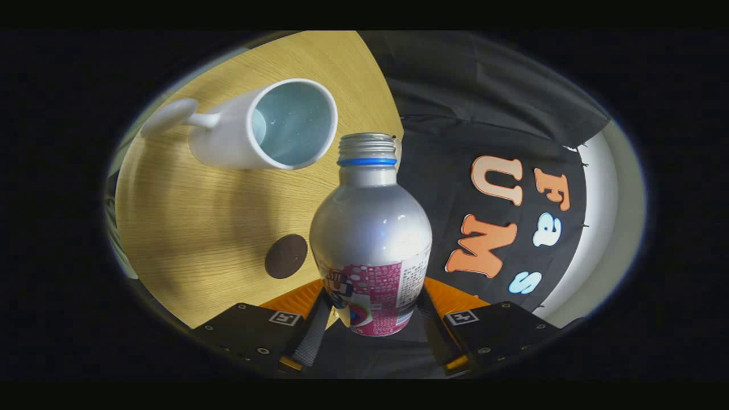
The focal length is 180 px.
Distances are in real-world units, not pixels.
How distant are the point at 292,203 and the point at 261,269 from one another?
0.135 meters

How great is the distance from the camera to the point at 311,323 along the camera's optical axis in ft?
0.239

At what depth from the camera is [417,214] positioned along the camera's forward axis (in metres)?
0.091

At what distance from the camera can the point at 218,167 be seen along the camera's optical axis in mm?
135

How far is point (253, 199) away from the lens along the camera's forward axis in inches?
7.95

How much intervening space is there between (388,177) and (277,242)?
0.249 meters

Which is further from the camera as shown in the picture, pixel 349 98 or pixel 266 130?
pixel 349 98

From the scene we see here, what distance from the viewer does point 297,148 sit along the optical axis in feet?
0.498

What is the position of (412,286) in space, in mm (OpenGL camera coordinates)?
(25, -53, -96)

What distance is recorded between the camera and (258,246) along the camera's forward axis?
225 mm

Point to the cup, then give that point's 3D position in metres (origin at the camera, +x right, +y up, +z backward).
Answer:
[268,128], at (-0.111, 0.100, -0.160)

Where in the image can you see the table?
(193,228)

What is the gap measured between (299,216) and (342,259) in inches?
10.01

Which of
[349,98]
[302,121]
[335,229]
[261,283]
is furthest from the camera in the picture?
[349,98]

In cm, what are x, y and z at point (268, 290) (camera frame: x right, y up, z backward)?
(-17.8, -16.6, -25.3)

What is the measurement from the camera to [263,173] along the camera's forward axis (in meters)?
0.209

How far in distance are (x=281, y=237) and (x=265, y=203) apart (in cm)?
8.0

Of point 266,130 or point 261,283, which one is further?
point 261,283

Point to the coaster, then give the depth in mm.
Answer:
(286,256), 292 mm

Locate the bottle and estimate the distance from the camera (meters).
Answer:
[370,238], 0.079 meters

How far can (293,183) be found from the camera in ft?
0.899
